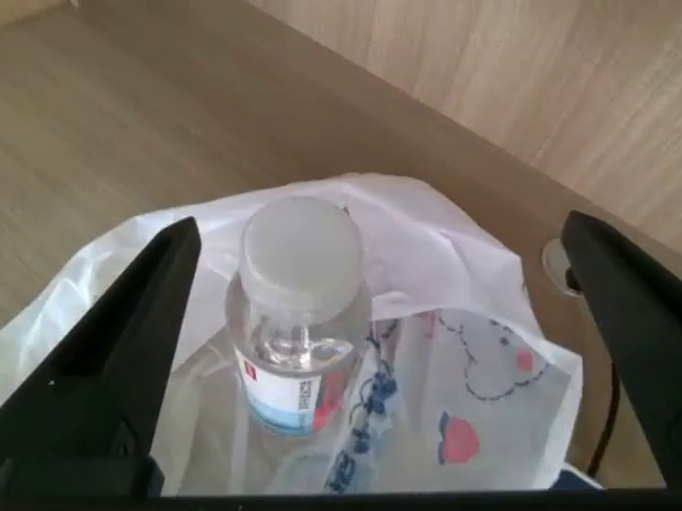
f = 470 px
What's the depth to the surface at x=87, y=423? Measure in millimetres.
About 66 mm from the camera.
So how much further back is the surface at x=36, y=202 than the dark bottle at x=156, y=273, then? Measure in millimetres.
There isn't a dark bottle in this view.
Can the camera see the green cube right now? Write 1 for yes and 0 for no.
0
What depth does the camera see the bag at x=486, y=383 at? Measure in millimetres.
Estimated at 290 mm.
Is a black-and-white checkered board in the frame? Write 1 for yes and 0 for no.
0
